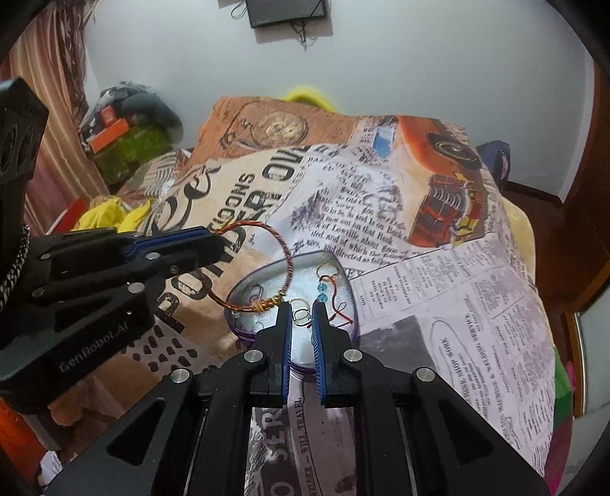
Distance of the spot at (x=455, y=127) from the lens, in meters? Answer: 0.49 meters
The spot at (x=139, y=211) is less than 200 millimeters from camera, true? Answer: no
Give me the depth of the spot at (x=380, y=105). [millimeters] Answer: 1055 millimeters
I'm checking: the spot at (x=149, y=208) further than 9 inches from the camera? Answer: yes
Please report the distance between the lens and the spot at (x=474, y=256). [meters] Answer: 0.20 meters
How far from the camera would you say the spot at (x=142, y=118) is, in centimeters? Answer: 110 centimeters
